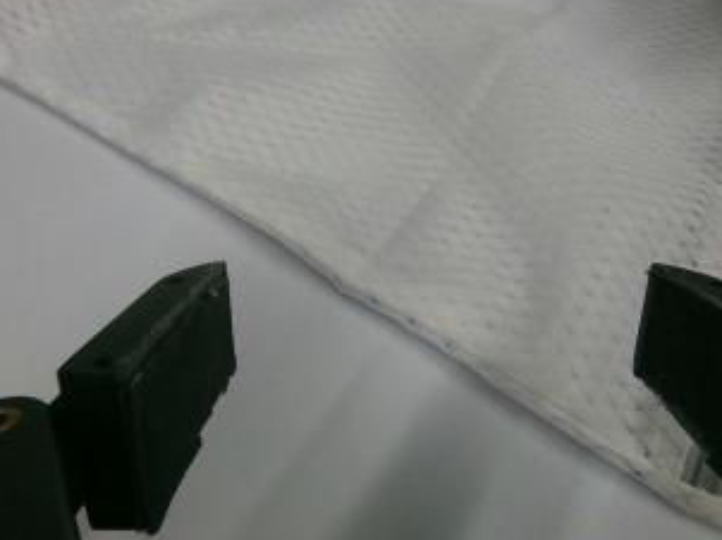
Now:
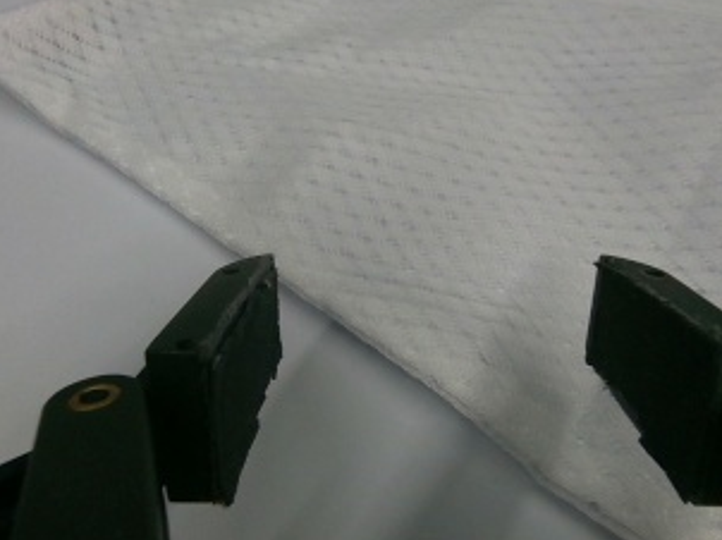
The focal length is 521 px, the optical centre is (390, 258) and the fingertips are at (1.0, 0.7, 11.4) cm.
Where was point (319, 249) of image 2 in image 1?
[200, 155]
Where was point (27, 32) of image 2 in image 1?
out of view
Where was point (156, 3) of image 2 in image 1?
out of view
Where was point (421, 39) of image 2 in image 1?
[291, 22]
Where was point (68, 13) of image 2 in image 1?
out of view
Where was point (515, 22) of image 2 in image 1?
[362, 11]
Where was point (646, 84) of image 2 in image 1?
[450, 51]
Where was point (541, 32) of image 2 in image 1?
[381, 17]
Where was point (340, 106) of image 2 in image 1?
[224, 66]
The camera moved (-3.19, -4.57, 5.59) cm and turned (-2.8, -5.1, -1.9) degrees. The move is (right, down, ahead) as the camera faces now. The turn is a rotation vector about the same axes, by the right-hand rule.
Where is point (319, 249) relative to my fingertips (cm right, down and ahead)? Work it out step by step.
Match in image 1: (200, 155)
Lens distortion: small
Corrected for the turn = (200, 155) rotated by (2.8, 5.1, 1.9) degrees = (253, 126)
Disparity in y = 126 − 249 = -123 px
Pixels from centre = 126 − 258 = -132 px
Depth = (focal length × move down − pixels from centre × move ahead) ÷ disparity = (521 × (-4.57) − (-132) × 5.59) ÷ (-123) = (-2380.97 − (-737.88)) ÷ (-123) = -1643.09 ÷ (-123) = 13.4 cm
Right of the camera = (x − centre x) × depth ÷ focal length = (319 − 390) × 13.4 ÷ 521 = -1.8 cm
Down from the camera = (y − centre y) × depth ÷ focal length = (249 − 258) × 13.4 ÷ 521 = -0.2 cm
Offset = (right, down, depth) − fingertips = (-1.8, -0.2, 13.4) − (1.0, 0.7, 11.4) = (-2.8, -0.9, 2.0) cm
Between the fingers? no
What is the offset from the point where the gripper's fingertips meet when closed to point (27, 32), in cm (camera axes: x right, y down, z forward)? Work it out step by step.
Match in image 1: out of view, so can't triangulate
Estimated depth ≈ 16.1 cm
Right of the camera = (x − centre x) × depth ÷ focal length = (27 − 390) × 16.1 ÷ 521 = -11.2 cm
Down from the camera = (y − centre y) × depth ÷ focal length = (32 − 258) × 16.1 ÷ 521 = -7.0 cm
Offset = (right, down, depth) − fingertips = (-11.2, -7.0, 16.1) − (1.0, 0.7, 11.4) = (-12.2, -7.7, 4.7) cm
Between the fingers? no
